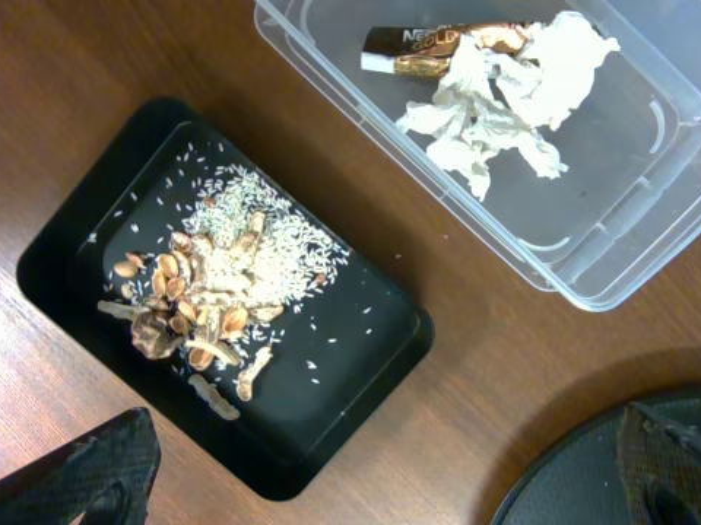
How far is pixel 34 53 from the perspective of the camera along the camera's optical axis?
1.285 feet

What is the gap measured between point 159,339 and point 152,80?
0.200 meters

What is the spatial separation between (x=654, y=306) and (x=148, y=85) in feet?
1.424

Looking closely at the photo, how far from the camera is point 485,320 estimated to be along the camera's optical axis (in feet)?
1.203

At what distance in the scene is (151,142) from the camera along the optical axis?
1.227 ft

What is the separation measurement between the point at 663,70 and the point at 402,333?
0.917ft

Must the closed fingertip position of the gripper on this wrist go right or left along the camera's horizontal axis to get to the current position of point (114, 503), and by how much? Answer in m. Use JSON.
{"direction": "left", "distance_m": 0.049}

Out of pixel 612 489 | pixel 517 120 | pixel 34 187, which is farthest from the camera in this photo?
pixel 34 187

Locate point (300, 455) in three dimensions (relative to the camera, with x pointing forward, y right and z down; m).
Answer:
(0.388, -0.040, 0.157)

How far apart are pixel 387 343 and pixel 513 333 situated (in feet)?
0.327

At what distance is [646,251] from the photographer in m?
0.266

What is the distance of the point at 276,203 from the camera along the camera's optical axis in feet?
1.232

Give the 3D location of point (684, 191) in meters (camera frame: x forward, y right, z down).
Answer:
(0.321, 0.241, -0.051)

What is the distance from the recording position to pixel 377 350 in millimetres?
376

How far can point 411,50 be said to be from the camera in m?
0.332

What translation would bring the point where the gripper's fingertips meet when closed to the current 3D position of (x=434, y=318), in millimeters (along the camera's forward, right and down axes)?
(277, 59, 10)

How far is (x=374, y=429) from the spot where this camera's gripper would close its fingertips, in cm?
30.5

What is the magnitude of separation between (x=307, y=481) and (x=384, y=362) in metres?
0.105

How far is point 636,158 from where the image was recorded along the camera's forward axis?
34.2 centimetres

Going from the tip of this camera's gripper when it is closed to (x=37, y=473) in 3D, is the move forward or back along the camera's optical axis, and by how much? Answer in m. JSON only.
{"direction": "back", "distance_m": 0.024}

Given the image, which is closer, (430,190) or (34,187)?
(430,190)

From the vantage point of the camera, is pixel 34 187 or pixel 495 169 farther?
pixel 34 187

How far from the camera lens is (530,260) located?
258 millimetres

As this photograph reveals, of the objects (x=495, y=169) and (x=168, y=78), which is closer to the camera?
(x=495, y=169)

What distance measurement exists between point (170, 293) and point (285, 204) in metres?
0.115

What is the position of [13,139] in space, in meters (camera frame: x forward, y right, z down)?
(0.397, -0.265, -0.098)

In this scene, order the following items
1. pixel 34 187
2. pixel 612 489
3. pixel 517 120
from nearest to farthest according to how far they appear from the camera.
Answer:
pixel 517 120 → pixel 612 489 → pixel 34 187
